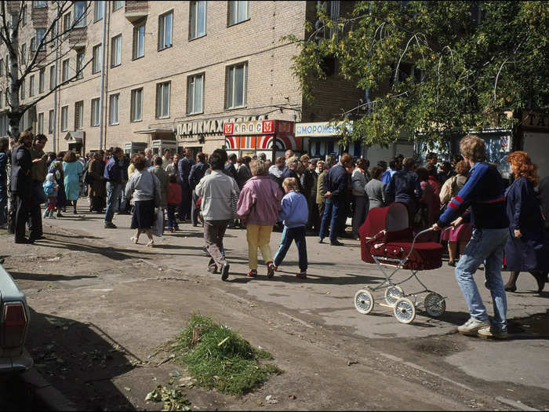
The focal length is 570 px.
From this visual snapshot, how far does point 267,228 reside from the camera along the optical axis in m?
8.92

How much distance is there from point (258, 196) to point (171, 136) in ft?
60.4

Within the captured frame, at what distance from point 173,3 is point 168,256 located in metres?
18.2

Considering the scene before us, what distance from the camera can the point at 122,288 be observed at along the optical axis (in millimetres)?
7340

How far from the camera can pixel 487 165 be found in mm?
6043

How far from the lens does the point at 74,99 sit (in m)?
38.2

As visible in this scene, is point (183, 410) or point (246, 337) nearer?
point (183, 410)

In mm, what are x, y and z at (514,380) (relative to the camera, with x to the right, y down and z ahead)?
(2099, 1520, 4957)

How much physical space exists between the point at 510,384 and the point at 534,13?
9514mm

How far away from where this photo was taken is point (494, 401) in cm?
443

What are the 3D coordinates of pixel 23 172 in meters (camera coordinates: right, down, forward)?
(-4.56, -0.61, 10.32)

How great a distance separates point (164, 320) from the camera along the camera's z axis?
5.84m

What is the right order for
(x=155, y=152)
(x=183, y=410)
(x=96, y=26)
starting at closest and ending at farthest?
1. (x=183, y=410)
2. (x=155, y=152)
3. (x=96, y=26)

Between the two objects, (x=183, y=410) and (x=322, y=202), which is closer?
(x=183, y=410)

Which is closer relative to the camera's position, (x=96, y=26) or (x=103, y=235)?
(x=103, y=235)

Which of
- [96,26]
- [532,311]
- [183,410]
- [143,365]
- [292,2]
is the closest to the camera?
[183,410]

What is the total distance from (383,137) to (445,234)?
3330 mm

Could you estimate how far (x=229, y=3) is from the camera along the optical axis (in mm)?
22500

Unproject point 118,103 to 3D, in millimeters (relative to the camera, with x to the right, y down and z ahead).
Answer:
(-8656, -5669, 31562)

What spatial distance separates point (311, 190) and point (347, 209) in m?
1.15

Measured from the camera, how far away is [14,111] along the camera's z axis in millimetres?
11406

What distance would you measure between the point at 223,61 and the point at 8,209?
12.9m

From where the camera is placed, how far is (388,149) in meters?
17.2
